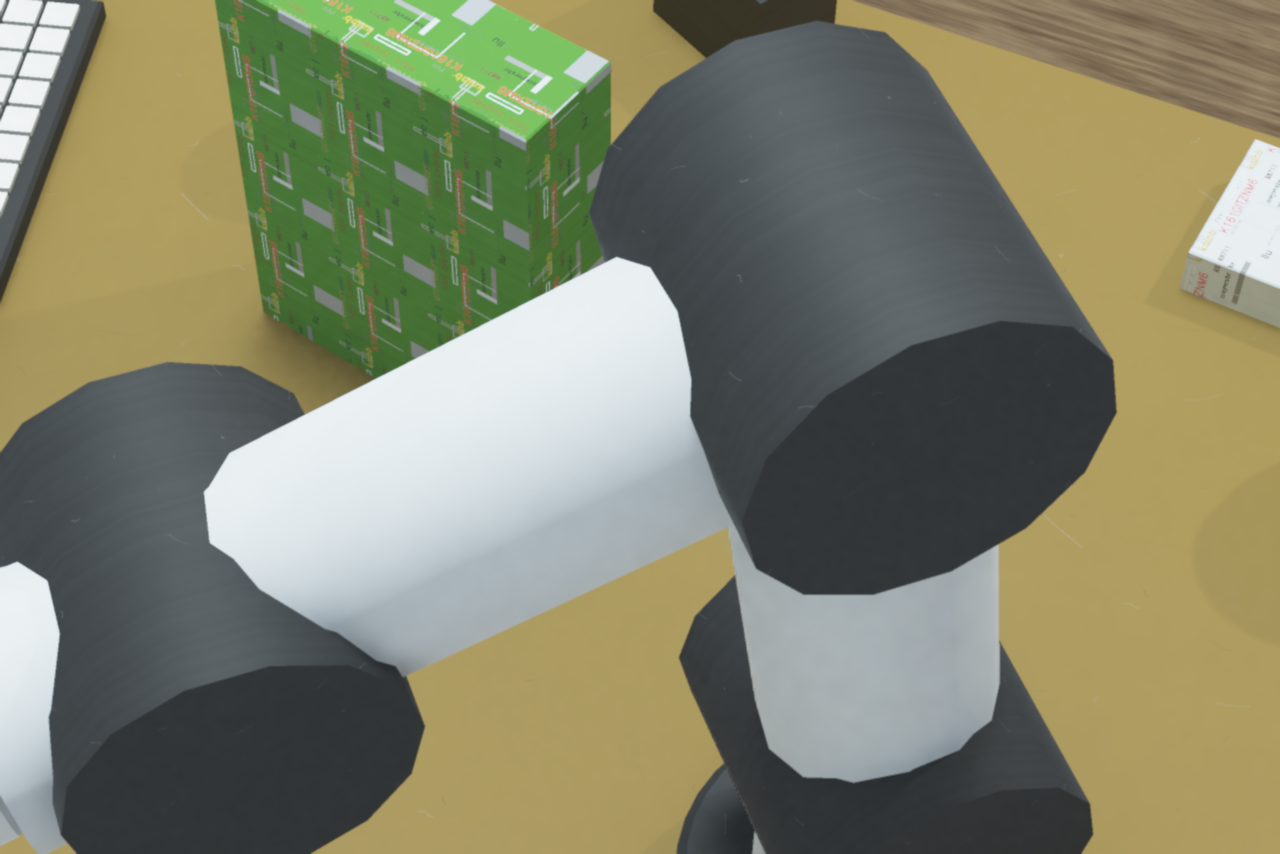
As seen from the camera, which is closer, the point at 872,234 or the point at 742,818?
the point at 872,234

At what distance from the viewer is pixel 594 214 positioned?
720 mm

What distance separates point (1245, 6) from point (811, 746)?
97.1 cm

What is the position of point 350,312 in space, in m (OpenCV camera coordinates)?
(-0.128, -0.051, 1.135)

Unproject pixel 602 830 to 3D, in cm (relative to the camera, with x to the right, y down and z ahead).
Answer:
(-1.5, 16.0, 101.4)

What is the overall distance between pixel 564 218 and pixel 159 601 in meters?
0.360

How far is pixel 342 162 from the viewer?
3.470 feet

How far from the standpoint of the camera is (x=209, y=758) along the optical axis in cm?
72.0

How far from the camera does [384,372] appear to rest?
1151mm

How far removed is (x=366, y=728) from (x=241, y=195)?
54.5 centimetres

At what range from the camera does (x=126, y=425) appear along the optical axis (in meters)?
0.750

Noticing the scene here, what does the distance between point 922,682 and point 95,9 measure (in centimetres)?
68.6

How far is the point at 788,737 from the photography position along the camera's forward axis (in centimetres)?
83.7

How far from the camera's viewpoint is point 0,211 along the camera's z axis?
120.1 cm

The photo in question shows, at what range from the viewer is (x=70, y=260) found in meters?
1.204

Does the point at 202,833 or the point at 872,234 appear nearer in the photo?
the point at 872,234

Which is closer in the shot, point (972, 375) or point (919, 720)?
point (972, 375)
